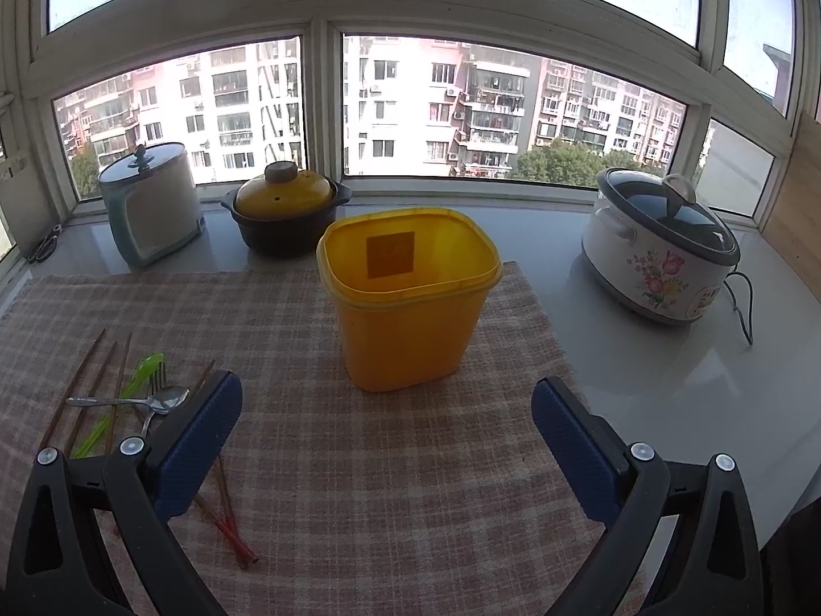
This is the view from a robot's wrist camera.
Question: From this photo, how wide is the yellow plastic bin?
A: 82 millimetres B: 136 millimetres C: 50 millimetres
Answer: B

